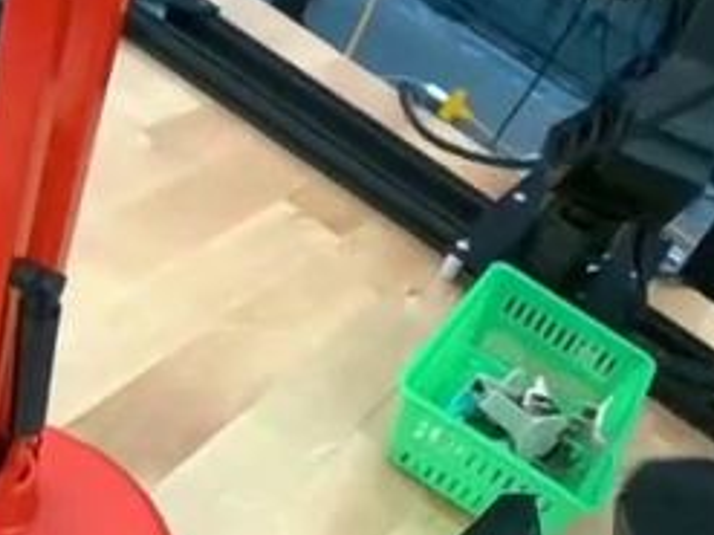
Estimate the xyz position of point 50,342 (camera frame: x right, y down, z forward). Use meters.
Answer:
(-0.080, 0.021, 0.260)

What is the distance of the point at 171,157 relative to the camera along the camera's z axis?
0.633 meters

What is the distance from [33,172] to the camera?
0.230 meters

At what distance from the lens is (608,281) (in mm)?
623

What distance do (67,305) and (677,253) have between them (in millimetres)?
541

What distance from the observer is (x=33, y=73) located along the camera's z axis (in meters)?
0.214

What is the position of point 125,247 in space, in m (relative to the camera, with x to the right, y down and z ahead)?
(-0.126, -0.010, 0.544)

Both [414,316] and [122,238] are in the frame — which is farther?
[414,316]

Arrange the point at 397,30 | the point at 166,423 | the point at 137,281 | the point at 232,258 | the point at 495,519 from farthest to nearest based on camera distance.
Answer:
1. the point at 397,30
2. the point at 232,258
3. the point at 137,281
4. the point at 166,423
5. the point at 495,519

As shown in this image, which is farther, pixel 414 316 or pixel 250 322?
pixel 414 316

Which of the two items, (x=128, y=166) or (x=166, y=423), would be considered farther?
(x=128, y=166)

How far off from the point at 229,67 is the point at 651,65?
32.5cm

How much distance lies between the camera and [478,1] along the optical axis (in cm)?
340.7

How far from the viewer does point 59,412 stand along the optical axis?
1.432ft

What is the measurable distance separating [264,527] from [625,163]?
0.289 m

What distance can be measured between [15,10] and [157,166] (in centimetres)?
41.6

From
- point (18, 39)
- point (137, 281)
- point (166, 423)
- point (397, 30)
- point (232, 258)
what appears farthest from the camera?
point (397, 30)

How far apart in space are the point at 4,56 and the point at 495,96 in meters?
3.048

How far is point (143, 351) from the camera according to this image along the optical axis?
485 mm

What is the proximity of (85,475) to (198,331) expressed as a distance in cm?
14.4

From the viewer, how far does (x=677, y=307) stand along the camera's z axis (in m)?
0.725

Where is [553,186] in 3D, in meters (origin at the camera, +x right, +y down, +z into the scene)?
(0.124, -0.050, 0.583)

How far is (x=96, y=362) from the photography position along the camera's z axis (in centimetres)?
46.9
